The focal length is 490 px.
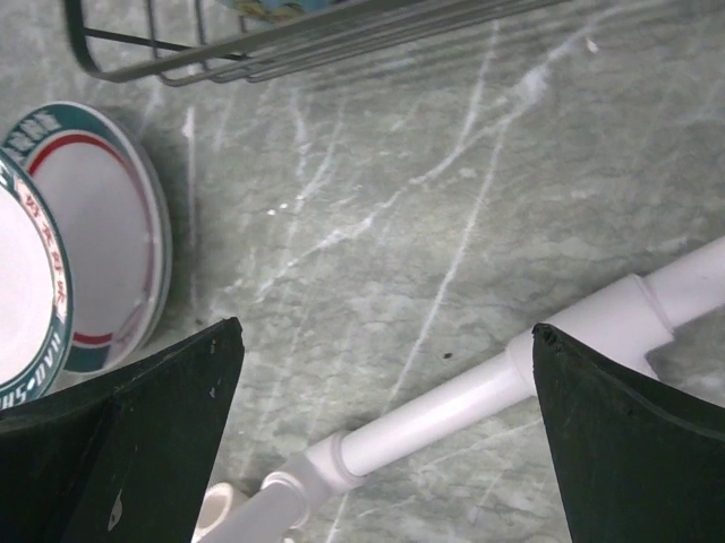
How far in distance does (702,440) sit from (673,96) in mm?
208

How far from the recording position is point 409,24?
0.267 metres

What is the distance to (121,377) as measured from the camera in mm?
102

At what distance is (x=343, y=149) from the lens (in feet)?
0.967

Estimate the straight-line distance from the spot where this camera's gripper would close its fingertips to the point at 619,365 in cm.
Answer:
6.8

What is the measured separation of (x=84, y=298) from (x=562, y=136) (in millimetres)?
359

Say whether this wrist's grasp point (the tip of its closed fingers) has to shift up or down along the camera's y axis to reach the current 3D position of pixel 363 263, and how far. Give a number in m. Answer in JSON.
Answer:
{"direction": "up", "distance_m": 0.023}

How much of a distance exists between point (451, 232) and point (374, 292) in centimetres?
6.0

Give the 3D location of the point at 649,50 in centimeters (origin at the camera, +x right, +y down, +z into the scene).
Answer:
(13.2, -10.2, 21.4)

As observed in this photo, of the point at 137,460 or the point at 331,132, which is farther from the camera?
the point at 331,132

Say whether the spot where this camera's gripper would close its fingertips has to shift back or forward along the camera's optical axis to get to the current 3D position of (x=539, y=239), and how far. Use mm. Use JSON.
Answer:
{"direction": "forward", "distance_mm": 97}

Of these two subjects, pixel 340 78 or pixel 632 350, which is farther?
pixel 340 78

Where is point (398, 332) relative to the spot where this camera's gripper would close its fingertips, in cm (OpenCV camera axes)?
(1.5, 1.8, 14.0)

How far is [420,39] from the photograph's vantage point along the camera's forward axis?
10.44 inches

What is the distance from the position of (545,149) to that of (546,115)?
1.7 centimetres

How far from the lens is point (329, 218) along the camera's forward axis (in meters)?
0.304

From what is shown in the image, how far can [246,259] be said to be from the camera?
0.339 meters

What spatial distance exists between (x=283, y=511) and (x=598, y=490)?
210 mm

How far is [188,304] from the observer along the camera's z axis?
36.8 cm

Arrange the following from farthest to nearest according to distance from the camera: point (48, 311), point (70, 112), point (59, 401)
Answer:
point (70, 112) → point (48, 311) → point (59, 401)

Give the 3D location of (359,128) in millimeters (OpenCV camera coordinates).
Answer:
(-1, -84, 288)

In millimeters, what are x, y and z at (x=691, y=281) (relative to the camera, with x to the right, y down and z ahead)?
(136, 4, 192)

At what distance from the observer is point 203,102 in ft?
1.122

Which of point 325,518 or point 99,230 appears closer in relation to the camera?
point 325,518

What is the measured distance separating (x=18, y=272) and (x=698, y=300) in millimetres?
379

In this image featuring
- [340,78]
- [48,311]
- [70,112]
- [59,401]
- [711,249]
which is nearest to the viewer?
[59,401]

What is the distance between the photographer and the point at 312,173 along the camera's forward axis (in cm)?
30.7
